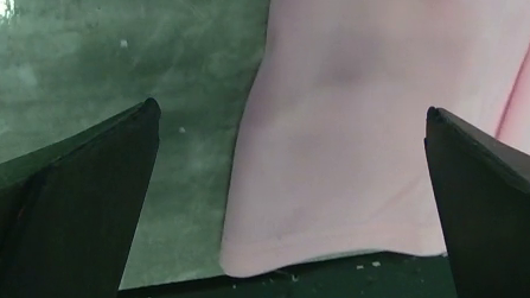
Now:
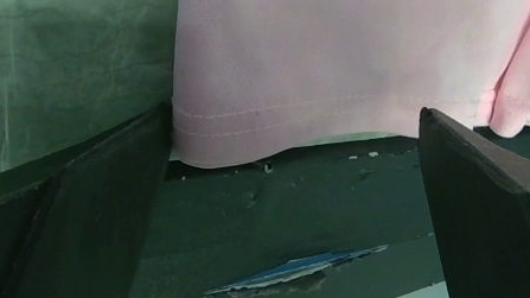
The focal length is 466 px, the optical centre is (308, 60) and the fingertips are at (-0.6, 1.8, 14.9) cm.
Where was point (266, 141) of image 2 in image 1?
[286, 257]
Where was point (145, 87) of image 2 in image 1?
[210, 225]
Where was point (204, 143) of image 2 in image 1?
[242, 260]
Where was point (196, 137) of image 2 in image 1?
[236, 257]
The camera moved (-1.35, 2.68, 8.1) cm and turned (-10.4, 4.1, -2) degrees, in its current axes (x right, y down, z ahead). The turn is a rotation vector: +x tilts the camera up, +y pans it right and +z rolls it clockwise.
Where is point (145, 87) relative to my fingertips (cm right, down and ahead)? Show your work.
Match in image 1: (210, 225)
Lens distortion: small
With the camera's turn undone = (210, 225) rotated by (10.4, -4.1, 2) degrees = (176, 133)
Parallax in y = 133 − 87 = 46 px
Pixels from centre = 133 − 60 = 73 px
Depth = (focal length × move down − pixels from centre × move ahead) ÷ parallax = (466 × 2.68 − 73 × 8.1) ÷ 46 = (1248.88 − 591.3) ÷ 46 = 657.58 ÷ 46 = 14.3 cm
Right of the camera = (x − centre x) × depth ÷ focal length = (145 − 308) × 14.3 ÷ 466 = -5.0 cm
Down from the camera = (y − centre y) × depth ÷ focal length = (87 − 60) × 14.3 ÷ 466 = 0.8 cm
Offset = (right, down, depth) − fingertips = (-5.0, 0.8, 14.3) − (-0.6, 1.8, 14.9) = (-4.4, -1.0, -0.6) cm
Between the fingers? maybe
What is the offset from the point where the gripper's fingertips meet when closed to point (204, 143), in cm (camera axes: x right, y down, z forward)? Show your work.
Match in image 1: (242, 260)
Lens distortion: too large to triangulate
Estimated depth ≈ 15.2 cm
Right of the camera = (x − centre x) × depth ÷ focal length = (204 − 308) × 15.2 ÷ 466 = -3.4 cm
Down from the camera = (y − centre y) × depth ÷ focal length = (143 − 60) × 15.2 ÷ 466 = 2.7 cm
Offset = (right, down, depth) − fingertips = (-3.4, 2.7, 15.2) − (-0.6, 1.8, 14.9) = (-2.8, 0.9, 0.3) cm
Between the fingers? maybe
